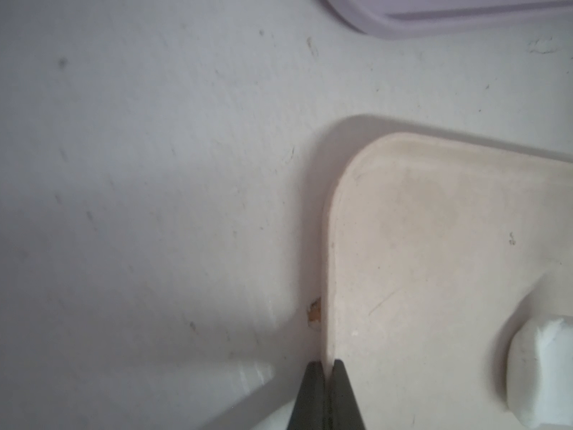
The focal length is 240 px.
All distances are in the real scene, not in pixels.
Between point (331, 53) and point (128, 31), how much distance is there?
0.213 feet

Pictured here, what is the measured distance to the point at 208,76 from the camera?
0.08m

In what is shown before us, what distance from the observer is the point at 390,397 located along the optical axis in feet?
0.36

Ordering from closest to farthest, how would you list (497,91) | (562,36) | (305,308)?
1. (305,308)
2. (497,91)
3. (562,36)

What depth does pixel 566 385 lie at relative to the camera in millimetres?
124

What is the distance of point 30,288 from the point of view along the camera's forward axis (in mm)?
68

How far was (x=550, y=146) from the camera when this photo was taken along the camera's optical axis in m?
0.15

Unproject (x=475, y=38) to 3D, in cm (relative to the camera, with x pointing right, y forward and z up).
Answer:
(9.9, 12.1, 8.6)

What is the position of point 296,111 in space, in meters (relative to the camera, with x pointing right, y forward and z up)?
(0.004, 0.087, 0.035)

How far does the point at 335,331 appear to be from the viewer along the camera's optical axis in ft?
0.32

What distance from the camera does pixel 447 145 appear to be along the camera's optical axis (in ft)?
0.34

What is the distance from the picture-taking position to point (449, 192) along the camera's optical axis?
11.3cm

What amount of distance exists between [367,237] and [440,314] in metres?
0.06

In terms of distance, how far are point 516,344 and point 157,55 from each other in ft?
0.73

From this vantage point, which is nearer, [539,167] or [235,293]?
[235,293]

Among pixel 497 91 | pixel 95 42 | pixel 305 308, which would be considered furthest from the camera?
pixel 497 91

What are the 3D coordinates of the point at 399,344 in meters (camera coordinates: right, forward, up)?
(0.053, 0.109, -0.057)

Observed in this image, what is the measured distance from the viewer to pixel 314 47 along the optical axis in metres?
0.09

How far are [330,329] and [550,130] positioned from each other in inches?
7.70

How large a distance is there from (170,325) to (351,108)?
3.89 inches

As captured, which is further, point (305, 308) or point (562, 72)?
point (562, 72)

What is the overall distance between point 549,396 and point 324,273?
6.19 inches

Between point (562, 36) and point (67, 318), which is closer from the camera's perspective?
point (67, 318)
